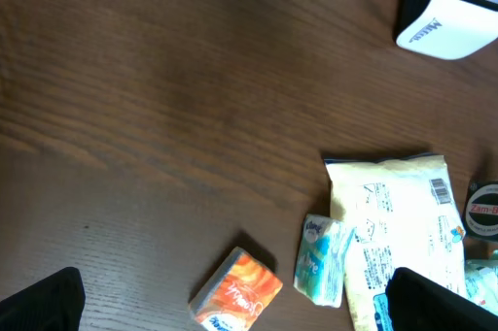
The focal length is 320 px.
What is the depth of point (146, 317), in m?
0.29
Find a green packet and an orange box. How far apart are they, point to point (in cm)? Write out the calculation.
Green packet: at (326, 233), depth: about 27.2 cm
Orange box: at (240, 290), depth: about 27.5 cm
Difference in the image plane: about 8.9 cm
Depth difference = 27.5 - 27.2 = 0.3 cm
Distance = sqrt(difference in the image plane^2 + depth difference^2) = sqrt(8.9^2 + 0.3^2) = 8.9 cm
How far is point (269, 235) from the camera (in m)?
0.31
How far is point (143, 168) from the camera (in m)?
0.29
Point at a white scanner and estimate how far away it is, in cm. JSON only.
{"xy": [447, 27], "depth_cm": 30.1}
